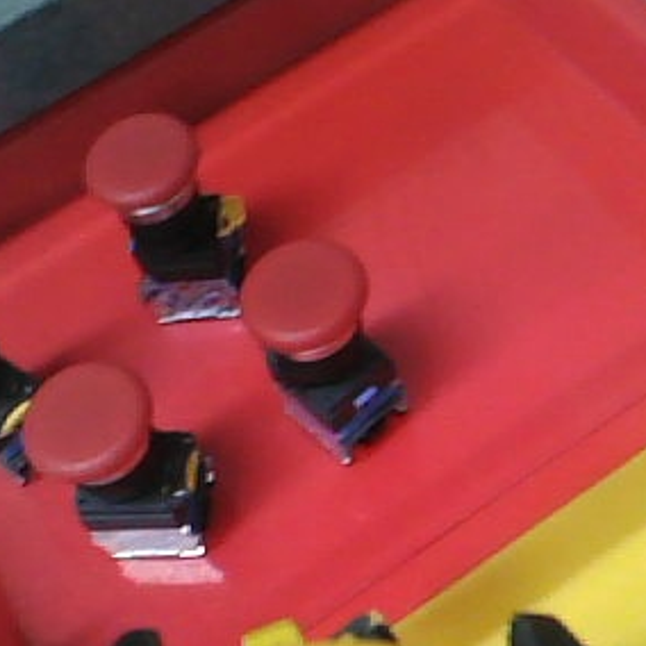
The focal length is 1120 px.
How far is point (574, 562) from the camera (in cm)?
34.3
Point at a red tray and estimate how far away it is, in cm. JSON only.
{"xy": [594, 226], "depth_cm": 40.5}
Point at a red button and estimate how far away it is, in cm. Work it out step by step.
Pixel: (89, 419)
Opposite edges: (26, 424), (148, 424)
Size in the image = 148 − 26 = 122 px
Actual size ≈ 3.6 cm
Depth = focal length × actual size ÷ size in the image = 1120 × 3.6 ÷ 122 = 33.0 cm
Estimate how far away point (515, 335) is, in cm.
38.9
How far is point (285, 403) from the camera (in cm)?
38.1
